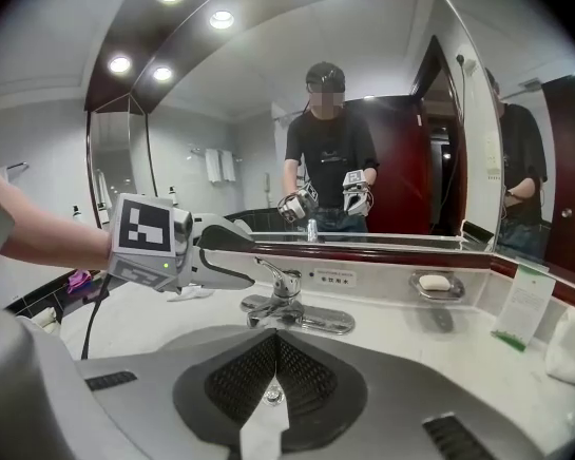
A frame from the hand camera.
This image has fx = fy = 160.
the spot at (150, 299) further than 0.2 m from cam Yes.
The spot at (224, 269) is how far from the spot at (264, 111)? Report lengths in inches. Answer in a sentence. A string stretched from the spot at (264, 111) to the spot at (224, 269) would measure 80.8 in.
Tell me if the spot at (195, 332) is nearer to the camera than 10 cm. No.
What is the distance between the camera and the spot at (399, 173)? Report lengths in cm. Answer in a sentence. The spot at (399, 173) lies at roughly 123.8 cm from the camera.
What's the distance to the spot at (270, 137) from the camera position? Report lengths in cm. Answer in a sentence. From the viewpoint of this photo, the spot at (270, 137) is 172.4 cm away.
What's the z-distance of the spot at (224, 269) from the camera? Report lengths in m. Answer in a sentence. The spot at (224, 269) lies at roughly 0.207 m from the camera.
